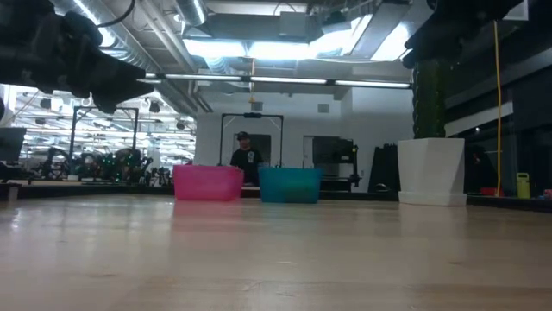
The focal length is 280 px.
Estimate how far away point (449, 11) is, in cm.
39.2
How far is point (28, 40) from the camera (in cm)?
39.4
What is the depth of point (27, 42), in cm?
39.7
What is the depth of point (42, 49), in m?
0.308
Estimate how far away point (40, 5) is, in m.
0.397
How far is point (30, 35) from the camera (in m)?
0.399
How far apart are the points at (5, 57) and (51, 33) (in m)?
0.109
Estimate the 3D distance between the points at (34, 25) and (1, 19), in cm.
3.3
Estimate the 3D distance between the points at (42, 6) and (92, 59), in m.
0.129
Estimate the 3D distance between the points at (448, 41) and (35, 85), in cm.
61.9
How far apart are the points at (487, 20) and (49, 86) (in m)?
0.624
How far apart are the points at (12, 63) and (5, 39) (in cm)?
6.3
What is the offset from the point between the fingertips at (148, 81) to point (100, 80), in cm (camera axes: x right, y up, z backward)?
-4.3, -1.1, 4.6
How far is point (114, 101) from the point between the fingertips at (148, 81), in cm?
6.8
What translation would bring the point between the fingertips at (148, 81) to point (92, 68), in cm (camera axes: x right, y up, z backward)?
-5.4, 0.5, 4.4
